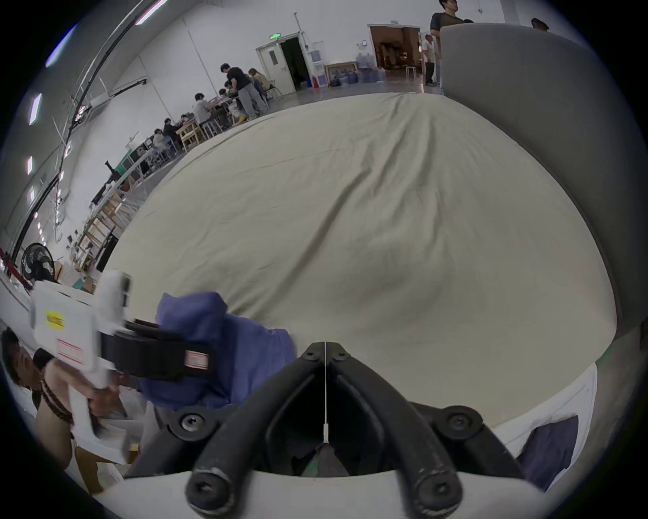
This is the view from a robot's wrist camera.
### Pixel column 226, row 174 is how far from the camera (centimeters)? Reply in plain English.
The depth of pixel column 226, row 174 is 56.1 centimeters.

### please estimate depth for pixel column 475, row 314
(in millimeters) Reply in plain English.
Along the camera's viewing axis, pixel column 475, row 314 is 187 millimeters out.

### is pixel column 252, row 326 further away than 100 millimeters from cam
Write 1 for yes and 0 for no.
1

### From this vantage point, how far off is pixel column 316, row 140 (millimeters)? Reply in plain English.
The range from the camera to pixel column 316, row 140 is 530 millimeters.

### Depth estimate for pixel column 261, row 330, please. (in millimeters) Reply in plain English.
Pixel column 261, row 330 sits 231 millimeters from the camera.

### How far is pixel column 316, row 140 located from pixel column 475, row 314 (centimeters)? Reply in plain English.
Straight-line distance, pixel column 316, row 140 to pixel column 475, row 314: 60.1 centimeters.

